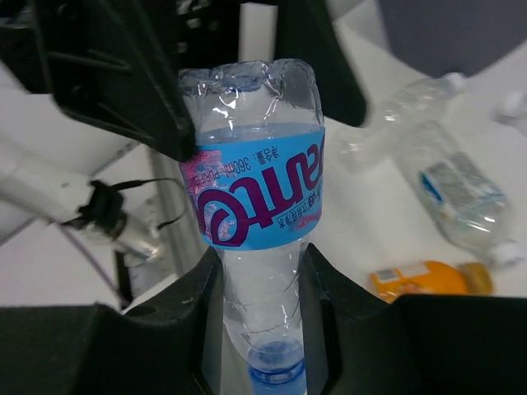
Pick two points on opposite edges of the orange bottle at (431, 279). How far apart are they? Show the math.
True size ≈ 11.9 cm
Edge pixels: (368, 284), (489, 275)
Size in the image = √((489 - 368)² + (284 - 275)²) = 121 px
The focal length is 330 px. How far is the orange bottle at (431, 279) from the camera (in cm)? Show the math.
Distance from the camera = focal length · true size / size in the image = 330 · 11.9 / 121 = 32.5 cm
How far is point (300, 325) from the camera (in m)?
0.13
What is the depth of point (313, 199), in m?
0.11
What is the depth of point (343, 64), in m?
0.16
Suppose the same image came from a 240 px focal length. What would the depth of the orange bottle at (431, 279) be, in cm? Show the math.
Distance from the camera = focal length · true size / size in the image = 240 · 11.9 / 121 = 23.6 cm
